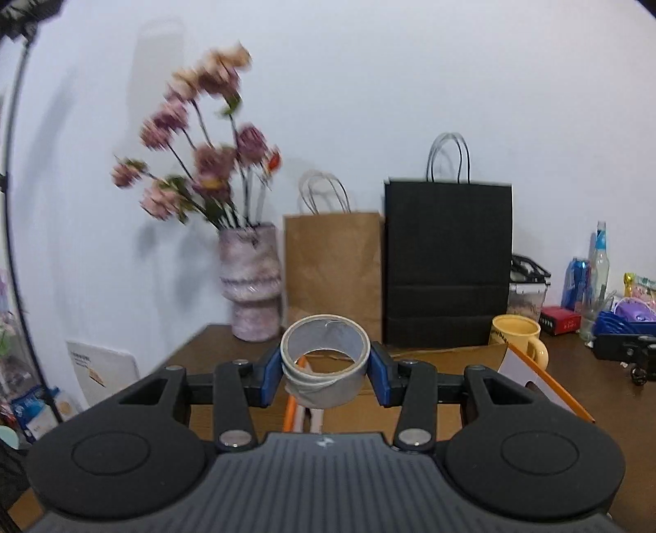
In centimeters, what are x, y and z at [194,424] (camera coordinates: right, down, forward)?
(-18.3, 21.1, 36.0)

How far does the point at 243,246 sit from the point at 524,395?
22.14 inches

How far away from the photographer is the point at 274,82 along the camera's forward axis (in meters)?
0.614

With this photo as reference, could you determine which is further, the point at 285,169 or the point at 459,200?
the point at 285,169

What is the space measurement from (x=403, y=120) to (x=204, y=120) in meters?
0.477

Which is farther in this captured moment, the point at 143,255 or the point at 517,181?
the point at 143,255

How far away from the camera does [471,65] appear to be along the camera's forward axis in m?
0.545

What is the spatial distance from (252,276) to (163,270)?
1.121 ft

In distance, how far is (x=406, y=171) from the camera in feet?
2.065

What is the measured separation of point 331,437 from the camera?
0.198 ft

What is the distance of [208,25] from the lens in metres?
0.587

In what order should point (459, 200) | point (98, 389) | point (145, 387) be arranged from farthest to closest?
point (98, 389) → point (459, 200) → point (145, 387)

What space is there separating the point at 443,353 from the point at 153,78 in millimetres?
971

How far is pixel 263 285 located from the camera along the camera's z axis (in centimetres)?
61.0

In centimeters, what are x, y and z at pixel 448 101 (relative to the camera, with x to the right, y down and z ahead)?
(27.6, -39.0, 57.7)

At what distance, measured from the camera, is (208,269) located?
0.741m

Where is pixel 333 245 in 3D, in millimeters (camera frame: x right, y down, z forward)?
(13, -56, 626)

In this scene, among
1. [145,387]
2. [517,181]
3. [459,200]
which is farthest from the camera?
[517,181]

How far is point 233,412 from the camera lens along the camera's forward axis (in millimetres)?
71

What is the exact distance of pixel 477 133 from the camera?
58.5cm

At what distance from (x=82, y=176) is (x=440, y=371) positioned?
112.3 cm

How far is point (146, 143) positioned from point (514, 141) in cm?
81.1

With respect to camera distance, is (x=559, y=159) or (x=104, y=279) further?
(x=104, y=279)
